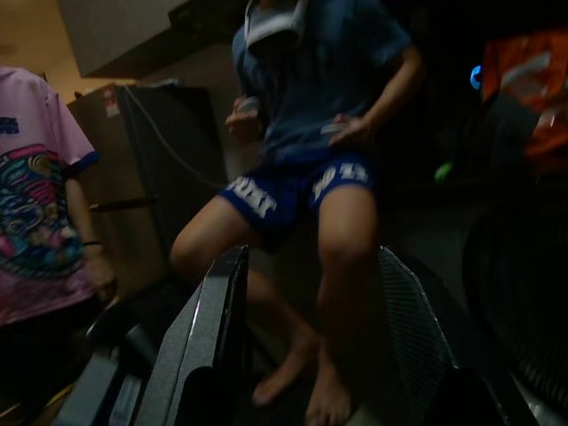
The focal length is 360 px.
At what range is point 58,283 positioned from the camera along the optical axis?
126.3 cm

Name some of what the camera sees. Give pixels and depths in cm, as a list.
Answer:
- pink shirt (36, 204): 120.1 cm
- person (311, 133): 96.9 cm

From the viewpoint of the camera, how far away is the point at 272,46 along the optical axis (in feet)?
3.183

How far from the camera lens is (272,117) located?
106.5 centimetres

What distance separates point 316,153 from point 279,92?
0.753ft

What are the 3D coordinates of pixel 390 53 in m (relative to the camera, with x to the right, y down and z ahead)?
(0.277, -0.402, 0.956)

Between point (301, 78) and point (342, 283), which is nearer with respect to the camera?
point (342, 283)

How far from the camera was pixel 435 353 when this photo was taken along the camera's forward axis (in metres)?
0.073

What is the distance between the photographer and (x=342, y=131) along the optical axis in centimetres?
89.6

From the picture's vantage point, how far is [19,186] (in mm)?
1165

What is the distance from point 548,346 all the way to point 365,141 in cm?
55.6

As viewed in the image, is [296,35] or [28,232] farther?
[28,232]

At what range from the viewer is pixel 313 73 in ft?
3.184

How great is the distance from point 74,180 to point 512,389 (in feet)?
5.013

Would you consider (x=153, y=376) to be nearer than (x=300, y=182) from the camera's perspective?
Yes

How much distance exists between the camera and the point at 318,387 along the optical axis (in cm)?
85.0

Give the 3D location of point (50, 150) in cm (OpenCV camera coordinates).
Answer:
(-81.6, -19.3, 125.5)

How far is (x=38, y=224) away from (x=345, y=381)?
1089 mm
